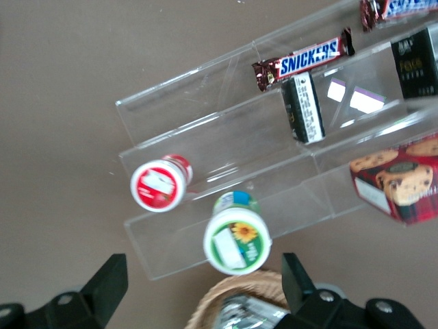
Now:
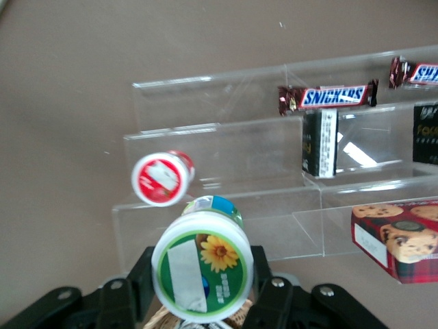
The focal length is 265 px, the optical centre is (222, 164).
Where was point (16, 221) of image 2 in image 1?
[50, 256]
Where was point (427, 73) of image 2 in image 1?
[399, 4]
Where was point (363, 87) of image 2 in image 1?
[335, 39]
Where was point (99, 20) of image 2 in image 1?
[67, 52]
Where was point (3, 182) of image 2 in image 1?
[29, 225]
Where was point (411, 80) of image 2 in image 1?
[384, 17]
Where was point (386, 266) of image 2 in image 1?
[389, 212]
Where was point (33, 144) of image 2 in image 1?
[43, 184]
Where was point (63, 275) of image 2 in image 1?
hidden
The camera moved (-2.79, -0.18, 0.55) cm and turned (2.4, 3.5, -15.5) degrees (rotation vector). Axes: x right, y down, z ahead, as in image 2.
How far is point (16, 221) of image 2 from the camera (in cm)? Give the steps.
Same point in image 1: (50, 256)
Lens distortion: small
Without the rotation = (50, 256) rotated by (-2.4, -3.5, 15.5) degrees = (2, 218)
Parallax in x = 2 - 16 = -14 px
Pixels from centre = 2 - 222 = -220 px
Depth = (focal length × move right - pixels from centre × move ahead) / parallax = (265 × (-2.79) - (-220) × 0.55) / (-14) = (-739.35 - (-121)) / (-14) = -618.35 / (-14) = 44.2 cm
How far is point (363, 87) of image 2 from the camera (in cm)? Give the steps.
Same point in image 1: (335, 39)
Lens distortion: small
Without the rotation = (335, 39) rotated by (-2.4, -3.5, 15.5) degrees = (341, 86)
Parallax in x = 341 - 363 = -22 px
Pixels from centre = 341 - 222 = 119 px
Depth = (focal length × move right - pixels from centre × move ahead) / parallax = (265 × (-2.79) - 119 × 0.55) / (-22) = (-739.35 - 65.45) / (-22) = -804.8 / (-22) = 36.6 cm
